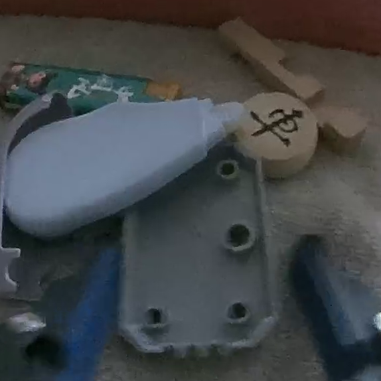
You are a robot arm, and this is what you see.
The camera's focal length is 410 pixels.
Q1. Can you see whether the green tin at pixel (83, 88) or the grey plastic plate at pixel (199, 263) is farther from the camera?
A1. the green tin

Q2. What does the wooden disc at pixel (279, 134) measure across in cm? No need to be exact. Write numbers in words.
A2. three centimetres

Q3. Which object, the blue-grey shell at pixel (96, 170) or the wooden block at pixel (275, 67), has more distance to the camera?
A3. the wooden block

